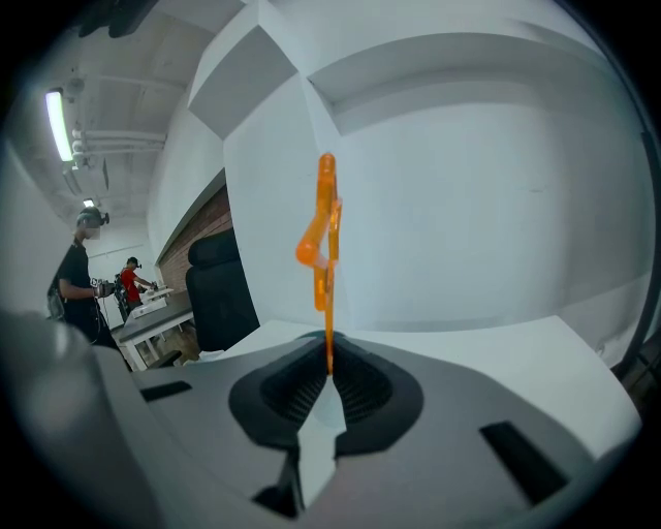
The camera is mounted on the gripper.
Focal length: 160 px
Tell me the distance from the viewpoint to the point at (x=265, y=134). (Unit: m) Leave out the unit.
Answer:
0.358
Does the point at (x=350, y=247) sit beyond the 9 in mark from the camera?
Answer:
yes
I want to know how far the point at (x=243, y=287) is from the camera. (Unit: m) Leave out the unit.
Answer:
0.649
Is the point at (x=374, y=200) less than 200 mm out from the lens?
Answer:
no
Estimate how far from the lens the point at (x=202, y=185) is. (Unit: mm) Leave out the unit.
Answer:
676
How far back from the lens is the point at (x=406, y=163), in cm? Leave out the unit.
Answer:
37.7
